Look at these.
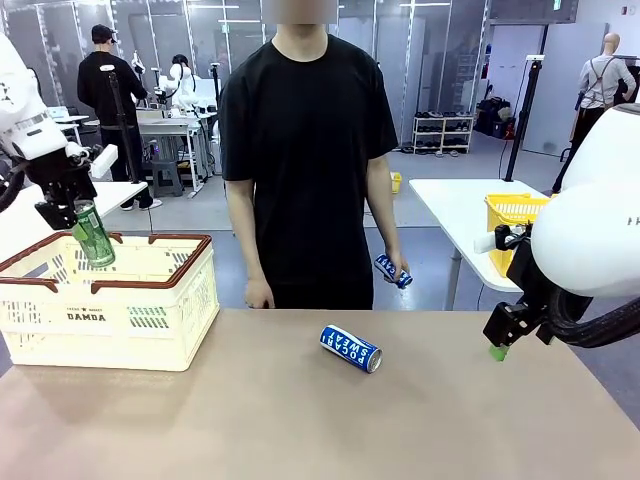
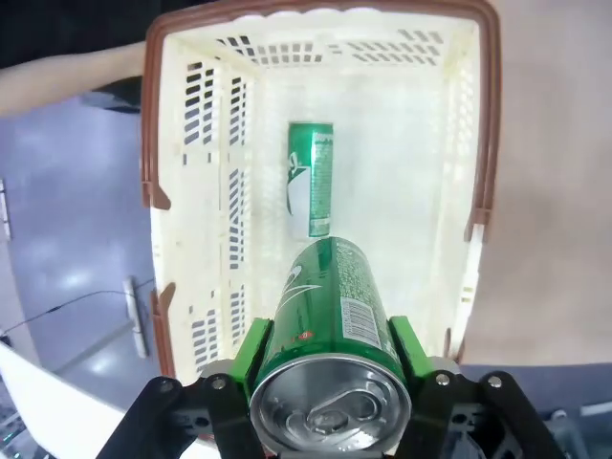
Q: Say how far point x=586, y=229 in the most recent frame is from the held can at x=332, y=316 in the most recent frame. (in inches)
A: About 16.1 inches.
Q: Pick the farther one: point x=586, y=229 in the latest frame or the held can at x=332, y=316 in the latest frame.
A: Point x=586, y=229 in the latest frame.
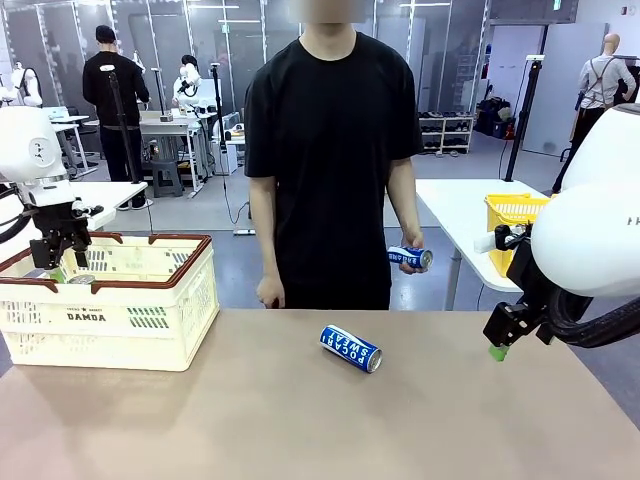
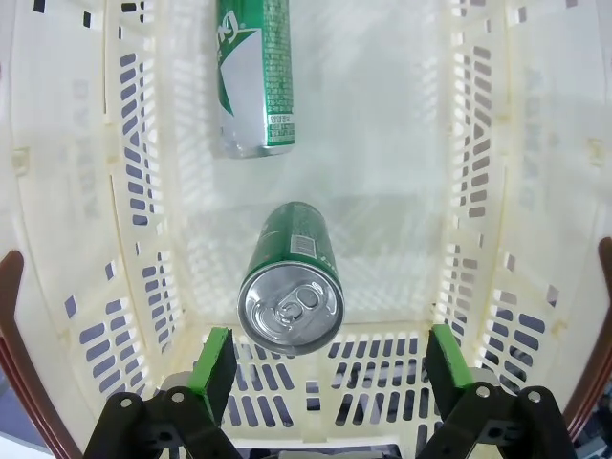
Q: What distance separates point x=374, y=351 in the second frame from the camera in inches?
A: About 4.0 inches.
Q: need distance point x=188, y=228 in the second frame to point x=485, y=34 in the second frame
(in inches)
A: About 11.1 inches.
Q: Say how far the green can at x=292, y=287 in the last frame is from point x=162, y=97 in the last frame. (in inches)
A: About 7.5 inches.
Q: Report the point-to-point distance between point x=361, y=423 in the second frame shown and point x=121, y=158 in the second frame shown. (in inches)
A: About 66.0 inches.
